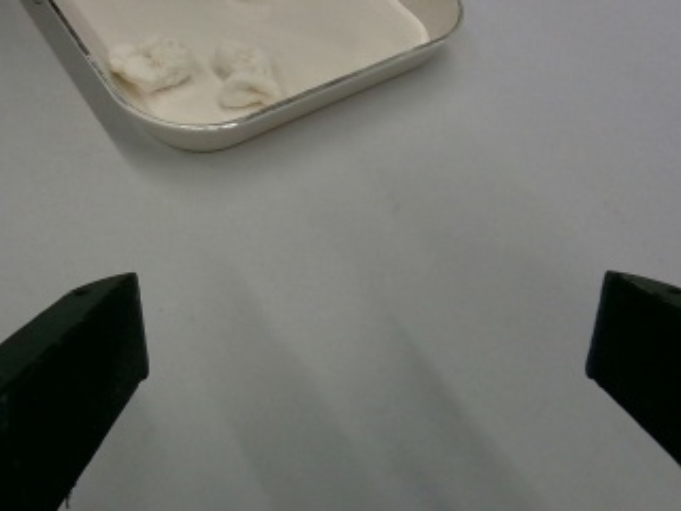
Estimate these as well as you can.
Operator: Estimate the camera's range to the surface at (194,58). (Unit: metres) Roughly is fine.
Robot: 0.17
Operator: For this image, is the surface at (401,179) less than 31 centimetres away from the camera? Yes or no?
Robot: Yes.
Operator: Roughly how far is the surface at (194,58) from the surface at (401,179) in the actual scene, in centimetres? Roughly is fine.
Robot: 9
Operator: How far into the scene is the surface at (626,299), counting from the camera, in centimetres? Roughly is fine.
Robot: 8
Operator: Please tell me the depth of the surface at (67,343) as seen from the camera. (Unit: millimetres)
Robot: 65
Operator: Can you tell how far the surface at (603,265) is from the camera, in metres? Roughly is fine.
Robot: 0.17
